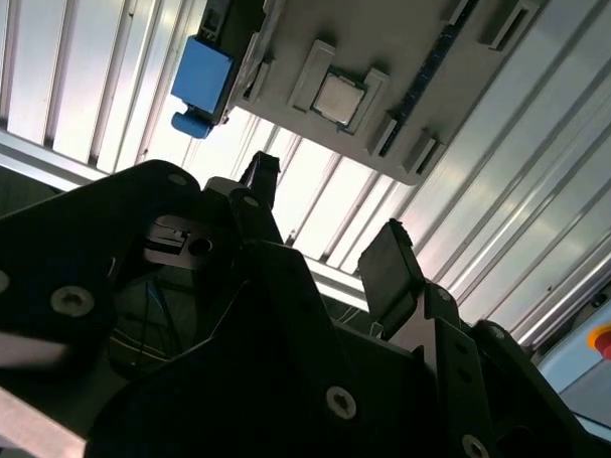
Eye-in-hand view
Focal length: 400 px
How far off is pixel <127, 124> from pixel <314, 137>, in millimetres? Approx. 164 millimetres
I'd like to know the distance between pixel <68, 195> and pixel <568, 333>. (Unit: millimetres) Approx. 488 millimetres
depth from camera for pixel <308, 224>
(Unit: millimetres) Approx. 395 millimetres
